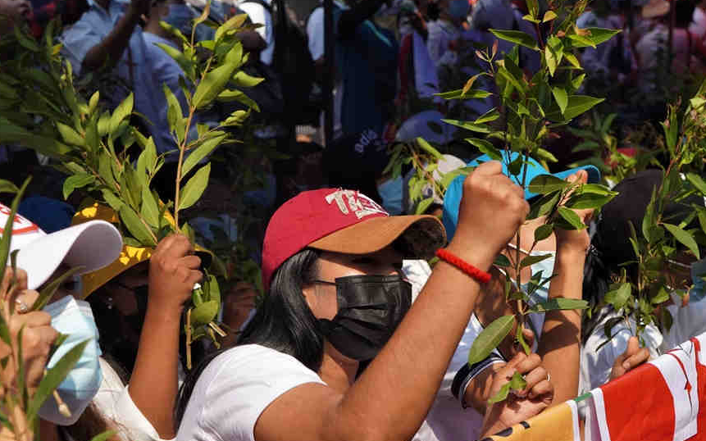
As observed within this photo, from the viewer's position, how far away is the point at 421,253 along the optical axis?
2.54m

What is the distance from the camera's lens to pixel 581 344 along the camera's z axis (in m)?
3.27

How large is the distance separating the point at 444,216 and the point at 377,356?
152 cm

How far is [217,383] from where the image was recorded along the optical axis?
7.06ft

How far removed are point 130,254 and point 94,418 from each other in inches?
30.2

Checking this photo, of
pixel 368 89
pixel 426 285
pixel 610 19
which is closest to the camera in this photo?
pixel 426 285

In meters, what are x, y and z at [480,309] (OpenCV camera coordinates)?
(0.31, 0.22, 2.80)

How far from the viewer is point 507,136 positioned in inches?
93.2

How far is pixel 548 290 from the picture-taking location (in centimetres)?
272

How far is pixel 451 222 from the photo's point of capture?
3.28m

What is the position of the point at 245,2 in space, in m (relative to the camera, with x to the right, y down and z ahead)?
(-0.62, -1.26, 6.60)

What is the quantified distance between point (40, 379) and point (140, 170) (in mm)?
1211

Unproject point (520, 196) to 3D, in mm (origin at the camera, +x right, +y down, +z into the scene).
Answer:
(285, -41, 1961)

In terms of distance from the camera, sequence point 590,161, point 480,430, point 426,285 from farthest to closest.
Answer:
point 590,161 → point 480,430 → point 426,285

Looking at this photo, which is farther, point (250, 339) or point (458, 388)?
point (458, 388)

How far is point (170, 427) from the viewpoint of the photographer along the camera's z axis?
2563 mm

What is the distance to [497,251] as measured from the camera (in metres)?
1.91

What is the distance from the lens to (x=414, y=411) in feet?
5.99

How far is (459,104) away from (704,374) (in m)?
3.00

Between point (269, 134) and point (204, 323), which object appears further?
point (269, 134)

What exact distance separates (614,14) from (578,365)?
832 cm

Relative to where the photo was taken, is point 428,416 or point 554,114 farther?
point 428,416

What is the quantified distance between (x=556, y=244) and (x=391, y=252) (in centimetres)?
69
